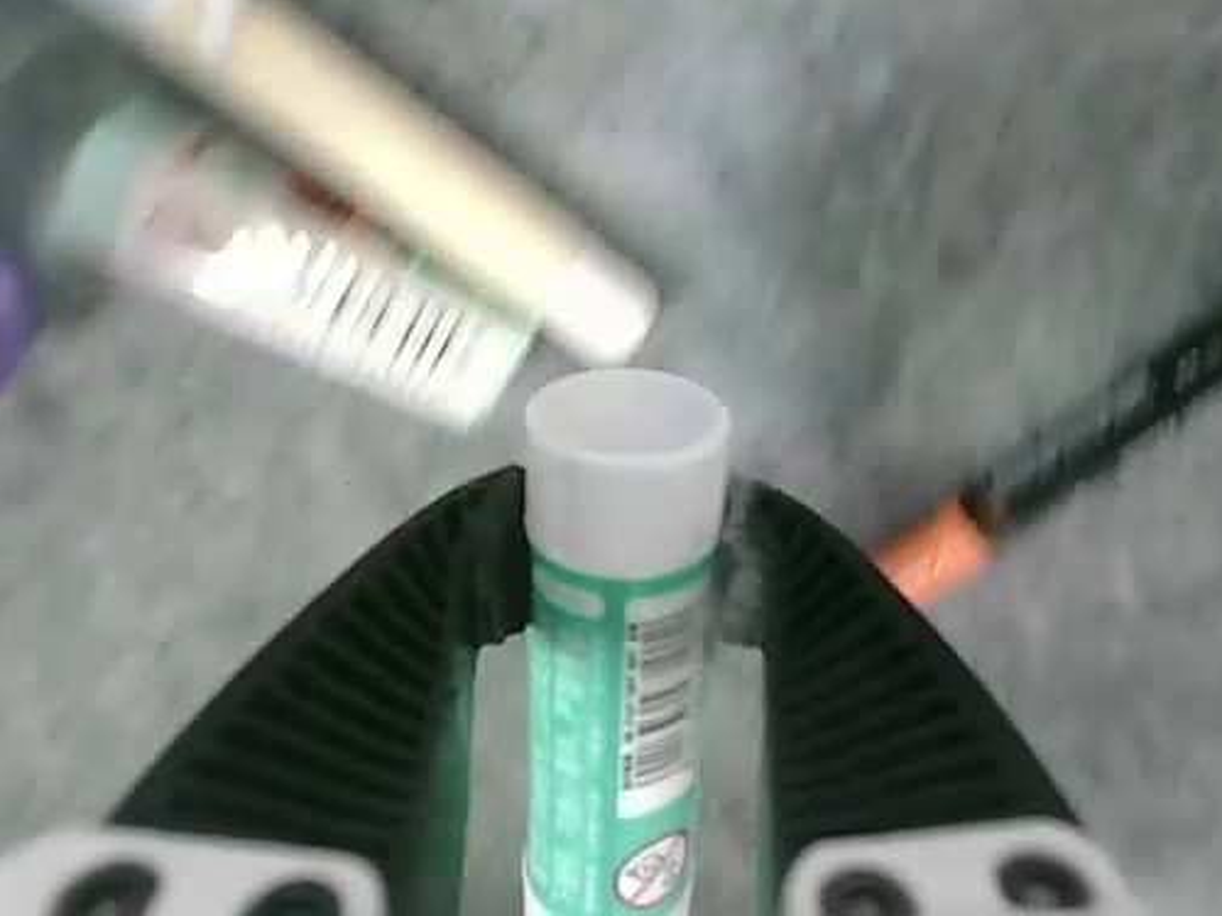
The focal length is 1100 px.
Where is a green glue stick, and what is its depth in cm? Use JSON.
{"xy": [623, 584], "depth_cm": 11.6}
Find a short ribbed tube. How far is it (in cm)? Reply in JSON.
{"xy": [282, 260], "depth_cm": 15.0}
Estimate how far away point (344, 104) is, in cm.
14.3
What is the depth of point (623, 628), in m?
0.12
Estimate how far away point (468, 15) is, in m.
0.14
